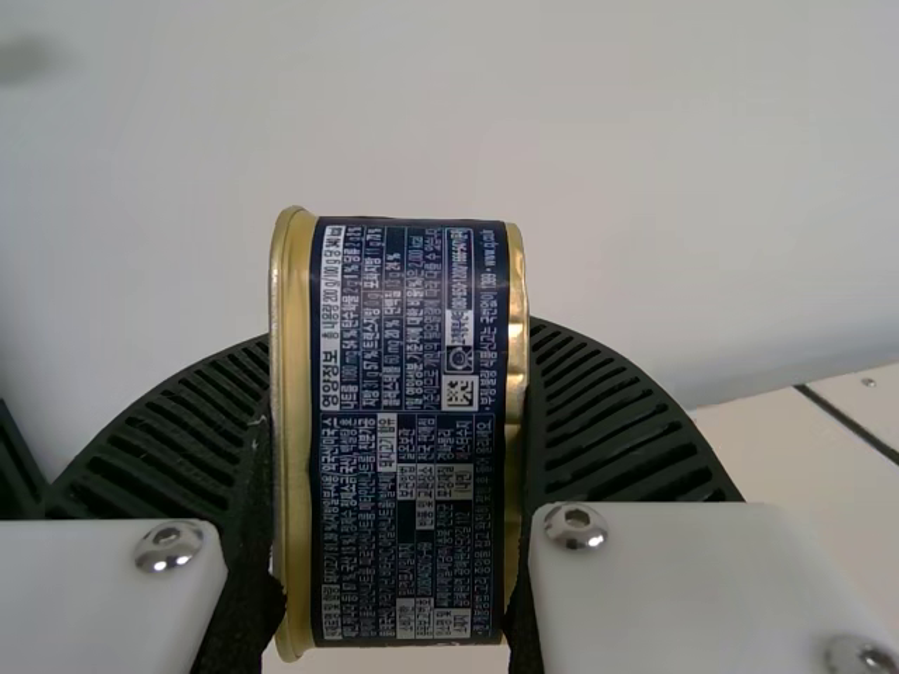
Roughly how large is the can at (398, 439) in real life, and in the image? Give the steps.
True span ≈ 8.0 cm
Edge pixels: (398, 219), (398, 643)
Span in the image = 643 - 219 = 424 px
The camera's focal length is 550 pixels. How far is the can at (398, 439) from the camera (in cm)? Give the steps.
Depth = focal length * true span / span in the image = 550 * 8.0 / 424 = 10.4 cm
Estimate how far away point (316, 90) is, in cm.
34.4
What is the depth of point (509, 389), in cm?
10.0
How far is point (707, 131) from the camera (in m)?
0.443
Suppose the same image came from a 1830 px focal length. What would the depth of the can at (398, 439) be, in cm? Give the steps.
Depth = focal length * true span / span in the image = 1830 * 8.0 / 424 = 34.5 cm
